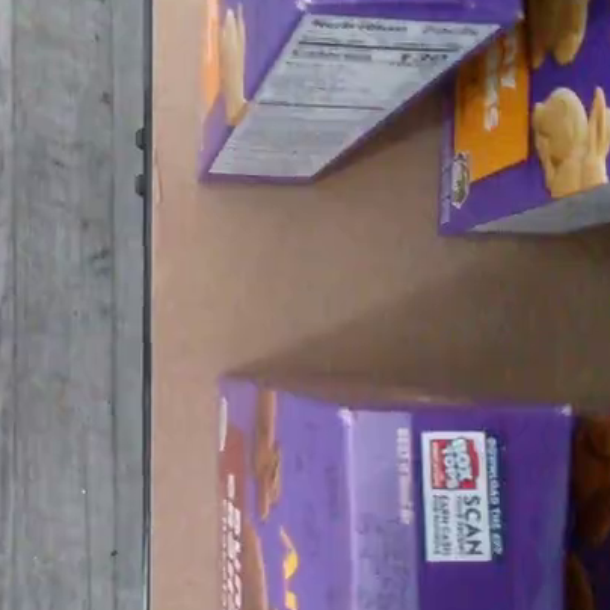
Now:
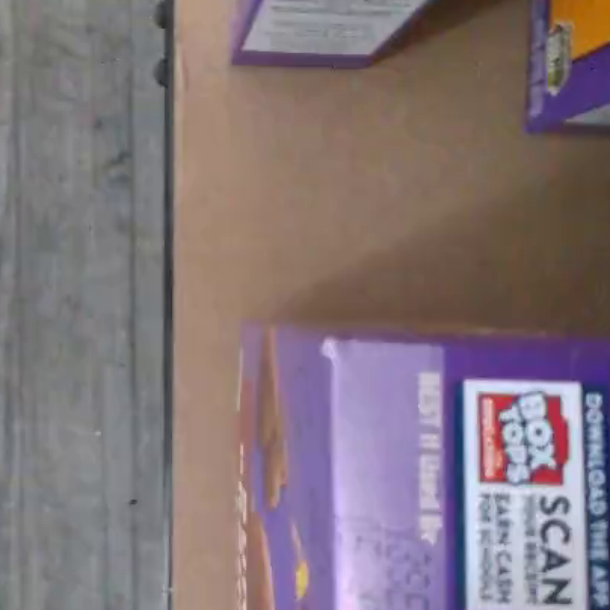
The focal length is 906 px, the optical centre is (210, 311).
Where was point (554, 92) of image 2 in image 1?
[458, 206]
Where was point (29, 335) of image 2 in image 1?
[23, 407]
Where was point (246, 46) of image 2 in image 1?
[212, 169]
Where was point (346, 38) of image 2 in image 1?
[294, 164]
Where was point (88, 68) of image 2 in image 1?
[76, 178]
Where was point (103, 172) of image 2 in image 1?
[88, 265]
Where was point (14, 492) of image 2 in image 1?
[8, 546]
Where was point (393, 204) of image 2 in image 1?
[333, 294]
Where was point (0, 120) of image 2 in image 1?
[1, 221]
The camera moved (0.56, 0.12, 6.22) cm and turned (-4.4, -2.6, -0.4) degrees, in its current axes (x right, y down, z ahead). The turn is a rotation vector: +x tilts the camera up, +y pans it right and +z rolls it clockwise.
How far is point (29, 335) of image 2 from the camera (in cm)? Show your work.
In image 1: (23, 407)
Lens distortion: small
Without the rotation = (23, 407) rotated by (4.4, 2.6, 0.4) degrees = (66, 335)
Parallax in x = 66 − 29 = 37 px
Pixels from centre = 66 − 210 = -144 px
Depth = (focal length × move right − pixels from centre × move ahead) ÷ parallax = (906 × 0.56 − (-144) × 6.22) ÷ 37 = (507.36 − (-895.68)) ÷ 37 = 1403.04 ÷ 37 = 37.9 cm
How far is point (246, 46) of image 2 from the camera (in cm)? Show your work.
In image 1: (212, 169)
Lens distortion: small
Without the rotation = (212, 169) rotated by (4.4, 2.6, 0.4) degrees = (255, 97)
Parallax in y = 97 − 46 = 51 px
Pixels from centre = 97 − 311 = -214 px
Depth = (focal length × move down − pixels from centre × move ahead) ÷ parallax = (906 × 0.12 − (-214) × 6.22) ÷ 51 = (108.72 − (-1331.08)) ÷ 51 = 1439.8 ÷ 51 = 28.2 cm
